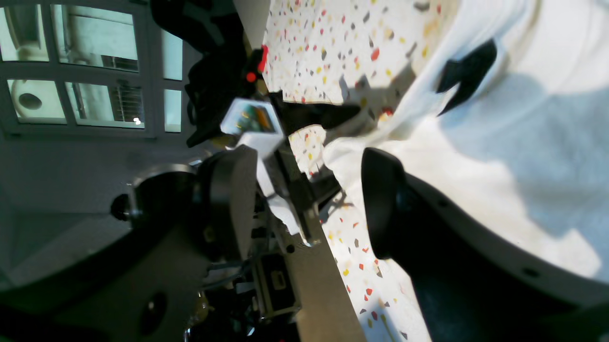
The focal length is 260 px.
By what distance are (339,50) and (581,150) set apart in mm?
277

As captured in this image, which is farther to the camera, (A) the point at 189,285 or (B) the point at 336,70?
(B) the point at 336,70

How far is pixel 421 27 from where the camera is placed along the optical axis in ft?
0.78

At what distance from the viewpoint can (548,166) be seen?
0.513 feet

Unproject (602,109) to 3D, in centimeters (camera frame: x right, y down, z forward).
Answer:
(16.1, -3.4, 13.8)

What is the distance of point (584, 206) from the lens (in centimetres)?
14.2

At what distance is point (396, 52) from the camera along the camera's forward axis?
264 mm

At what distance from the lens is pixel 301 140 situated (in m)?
0.45

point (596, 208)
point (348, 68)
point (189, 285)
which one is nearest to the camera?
point (189, 285)

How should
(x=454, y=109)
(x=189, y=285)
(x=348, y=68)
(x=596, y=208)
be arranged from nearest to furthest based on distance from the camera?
(x=189, y=285), (x=596, y=208), (x=454, y=109), (x=348, y=68)

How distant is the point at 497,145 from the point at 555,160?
0.111ft

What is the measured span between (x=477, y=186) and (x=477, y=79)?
8.0cm

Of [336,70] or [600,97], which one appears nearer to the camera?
[600,97]

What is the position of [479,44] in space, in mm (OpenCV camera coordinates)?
(131, -95, 194)

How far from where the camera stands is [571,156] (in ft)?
0.48

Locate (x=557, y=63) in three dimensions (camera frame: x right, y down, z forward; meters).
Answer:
(0.154, -0.066, 0.156)

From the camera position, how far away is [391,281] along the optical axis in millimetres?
261

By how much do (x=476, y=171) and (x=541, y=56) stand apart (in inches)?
3.26

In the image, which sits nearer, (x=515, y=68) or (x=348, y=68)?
(x=515, y=68)

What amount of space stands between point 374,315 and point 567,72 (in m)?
0.26

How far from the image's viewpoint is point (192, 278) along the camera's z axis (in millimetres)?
78

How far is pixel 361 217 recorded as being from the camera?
0.973ft

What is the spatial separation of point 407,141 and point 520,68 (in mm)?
98
